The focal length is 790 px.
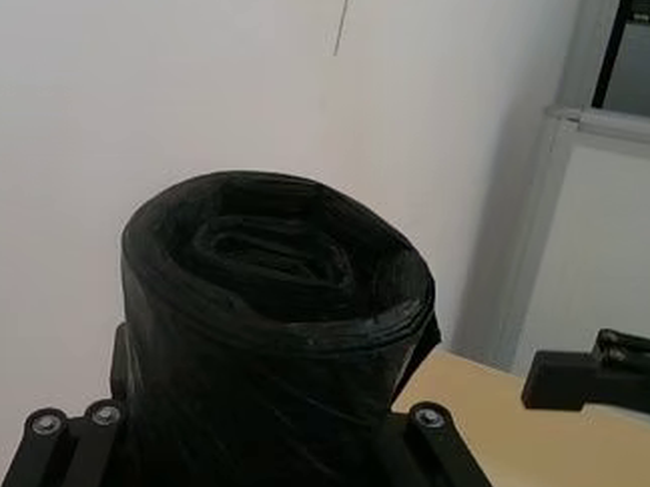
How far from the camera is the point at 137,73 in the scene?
0.289 m

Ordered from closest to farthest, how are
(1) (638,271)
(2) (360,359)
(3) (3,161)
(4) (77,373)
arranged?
1. (2) (360,359)
2. (3) (3,161)
3. (4) (77,373)
4. (1) (638,271)

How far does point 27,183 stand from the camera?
0.244 meters

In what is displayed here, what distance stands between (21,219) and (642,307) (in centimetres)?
84.4

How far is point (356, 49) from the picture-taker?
0.474 m

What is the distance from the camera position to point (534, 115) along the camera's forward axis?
3.260ft

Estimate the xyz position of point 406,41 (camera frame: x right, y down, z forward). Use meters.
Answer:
(0.052, -0.135, 0.548)

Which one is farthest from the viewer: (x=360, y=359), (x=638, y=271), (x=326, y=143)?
(x=638, y=271)

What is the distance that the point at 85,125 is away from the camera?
0.874 ft

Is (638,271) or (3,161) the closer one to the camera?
(3,161)

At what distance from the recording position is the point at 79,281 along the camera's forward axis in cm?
27.9

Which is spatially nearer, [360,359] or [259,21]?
[360,359]

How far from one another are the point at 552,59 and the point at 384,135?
0.518m

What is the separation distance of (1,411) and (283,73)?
222mm

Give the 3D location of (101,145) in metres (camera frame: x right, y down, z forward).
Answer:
(-0.080, -0.035, 0.277)

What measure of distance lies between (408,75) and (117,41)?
32.4 centimetres

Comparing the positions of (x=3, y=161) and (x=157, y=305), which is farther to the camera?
(x=3, y=161)

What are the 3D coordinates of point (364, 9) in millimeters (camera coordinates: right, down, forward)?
(21, -135, 472)

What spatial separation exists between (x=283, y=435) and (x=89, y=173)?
0.566 feet

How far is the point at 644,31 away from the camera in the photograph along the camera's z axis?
44.91 inches

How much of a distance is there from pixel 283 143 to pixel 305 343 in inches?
12.04

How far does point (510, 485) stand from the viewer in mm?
554

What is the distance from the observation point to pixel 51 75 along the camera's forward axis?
24.6 centimetres
